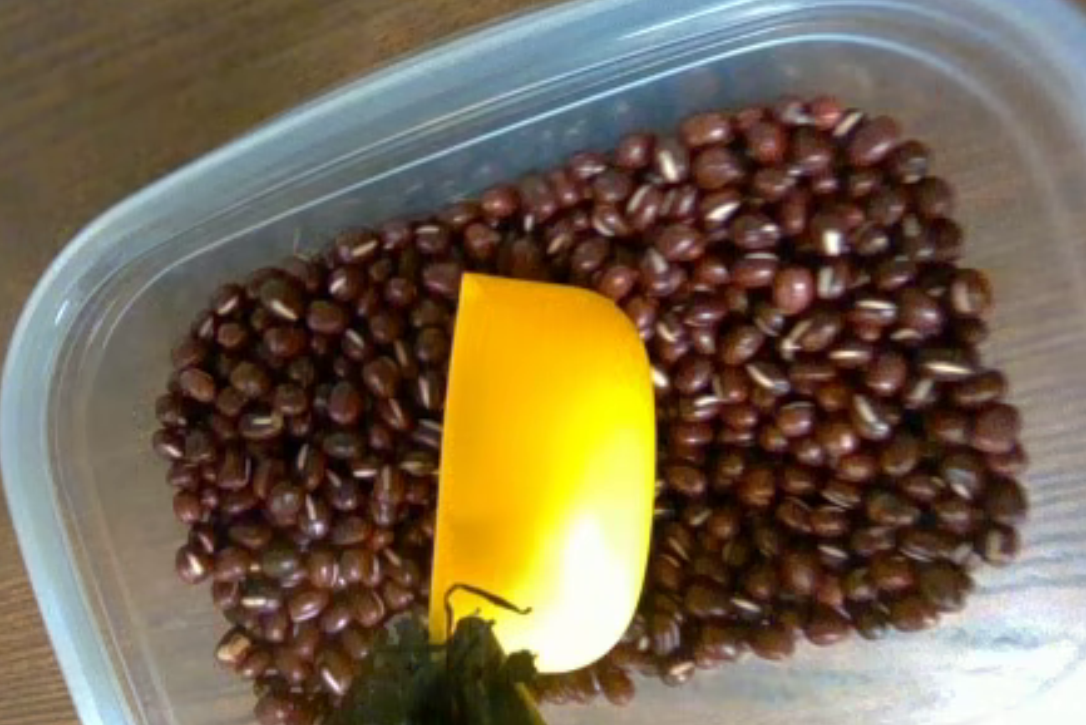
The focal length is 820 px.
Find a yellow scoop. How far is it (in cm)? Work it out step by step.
Location: (545, 480)
Endpoints: (533, 650), (562, 287)
Apparent span = √((562 − 533)² + (650 − 287)²) = 364 px
Physical span ≈ 5.2 cm
Depth = focal length × physical span ÷ apparent span = 820 × 5.2 ÷ 364 = 11.7 cm
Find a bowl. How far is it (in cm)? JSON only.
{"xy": [1037, 701], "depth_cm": 16.7}
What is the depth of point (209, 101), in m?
0.188
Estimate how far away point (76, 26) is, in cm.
19.3
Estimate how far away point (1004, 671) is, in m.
0.168
